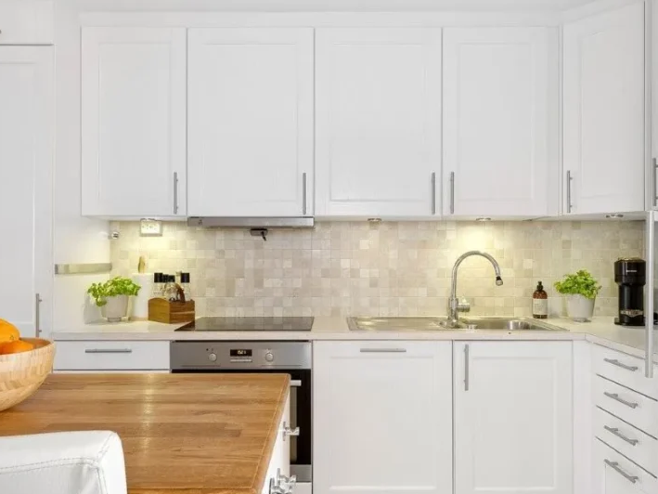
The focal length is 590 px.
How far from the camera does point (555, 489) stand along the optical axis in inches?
103

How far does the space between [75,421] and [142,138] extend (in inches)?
78.1

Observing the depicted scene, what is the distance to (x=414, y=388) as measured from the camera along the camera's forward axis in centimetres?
264

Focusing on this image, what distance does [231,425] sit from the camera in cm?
114

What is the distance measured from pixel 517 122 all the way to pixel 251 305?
1661 mm

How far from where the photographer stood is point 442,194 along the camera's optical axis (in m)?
2.88

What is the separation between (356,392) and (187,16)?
6.42ft

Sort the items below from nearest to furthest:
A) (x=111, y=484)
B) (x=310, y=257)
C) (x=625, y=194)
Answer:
(x=111, y=484)
(x=625, y=194)
(x=310, y=257)

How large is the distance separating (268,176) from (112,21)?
107cm

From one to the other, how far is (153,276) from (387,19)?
69.2 inches

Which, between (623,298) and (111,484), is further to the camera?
(623,298)

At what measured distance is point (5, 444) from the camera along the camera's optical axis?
2.18 feet

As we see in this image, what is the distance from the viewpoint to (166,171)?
9.46 ft

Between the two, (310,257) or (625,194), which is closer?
(625,194)

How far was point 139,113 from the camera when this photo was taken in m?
2.89

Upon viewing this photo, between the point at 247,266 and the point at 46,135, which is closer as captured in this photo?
the point at 46,135

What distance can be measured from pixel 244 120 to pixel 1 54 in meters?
1.09

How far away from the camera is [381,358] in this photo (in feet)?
8.68

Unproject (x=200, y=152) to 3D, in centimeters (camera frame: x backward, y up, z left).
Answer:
(-288, 45, 62)

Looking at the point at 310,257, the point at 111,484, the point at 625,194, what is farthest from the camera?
the point at 310,257

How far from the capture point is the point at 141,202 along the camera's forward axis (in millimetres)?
2890

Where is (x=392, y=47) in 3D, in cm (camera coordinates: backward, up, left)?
(-288, 96, -30)

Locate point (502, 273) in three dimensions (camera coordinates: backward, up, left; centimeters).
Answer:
(-321, -14, -94)
